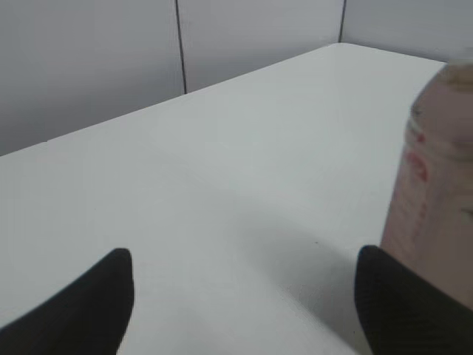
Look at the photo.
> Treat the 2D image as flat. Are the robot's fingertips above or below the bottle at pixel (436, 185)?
The robot's fingertips appear below the bottle at pixel (436, 185) in the 2D image.
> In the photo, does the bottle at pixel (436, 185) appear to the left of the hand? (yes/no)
no
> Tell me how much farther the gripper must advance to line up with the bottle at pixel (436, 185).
The axial distance from the jaws to the bottle at pixel (436, 185) is 3.9 cm.
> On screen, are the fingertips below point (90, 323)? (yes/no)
No.
